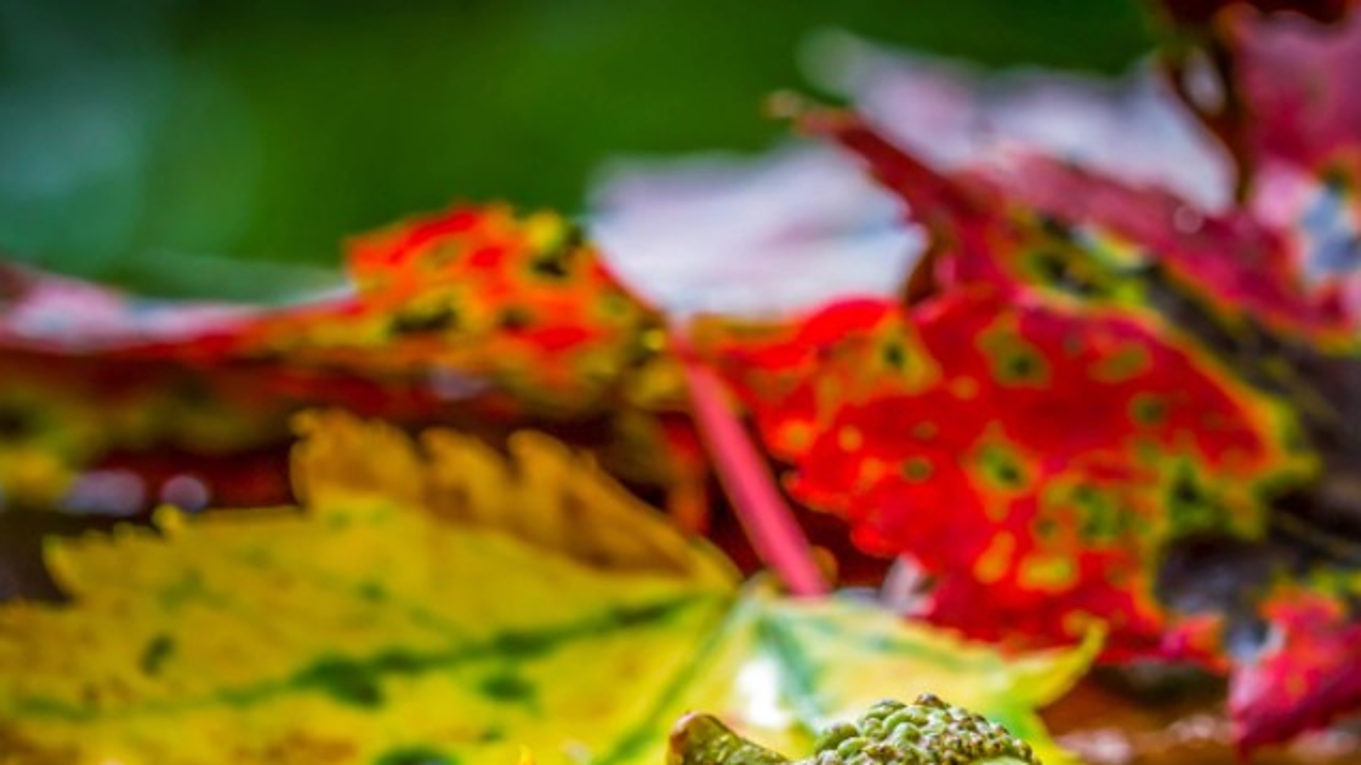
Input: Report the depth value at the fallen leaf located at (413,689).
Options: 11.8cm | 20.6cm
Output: 20.6cm
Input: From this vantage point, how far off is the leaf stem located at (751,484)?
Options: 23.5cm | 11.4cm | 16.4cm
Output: 23.5cm
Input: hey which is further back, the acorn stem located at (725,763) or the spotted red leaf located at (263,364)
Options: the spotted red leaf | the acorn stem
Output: the spotted red leaf
